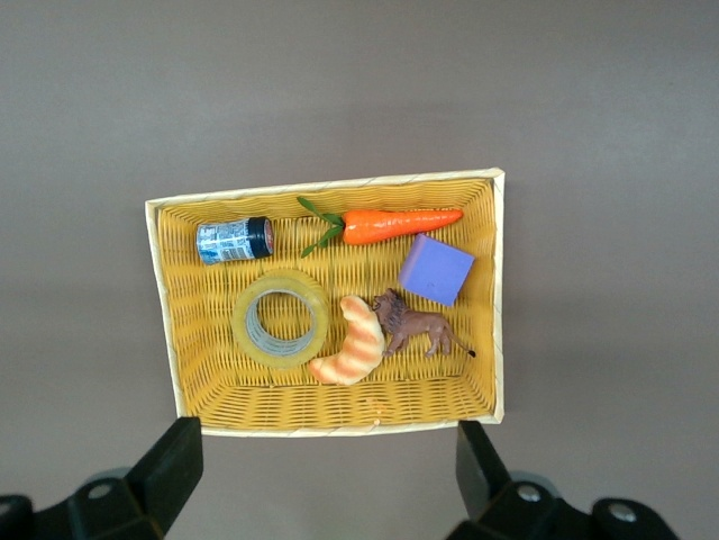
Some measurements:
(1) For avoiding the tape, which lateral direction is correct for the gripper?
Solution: right
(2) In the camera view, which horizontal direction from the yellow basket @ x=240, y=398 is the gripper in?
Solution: right
